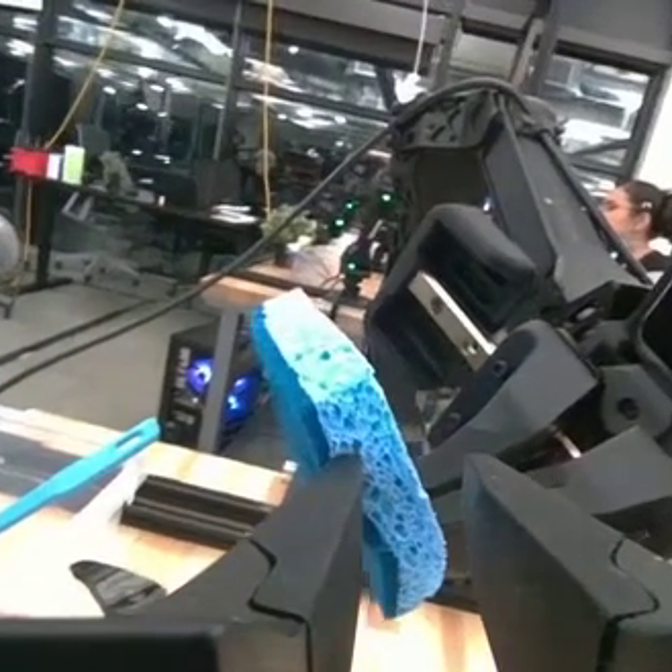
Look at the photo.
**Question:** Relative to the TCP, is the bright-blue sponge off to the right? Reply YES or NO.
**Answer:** NO

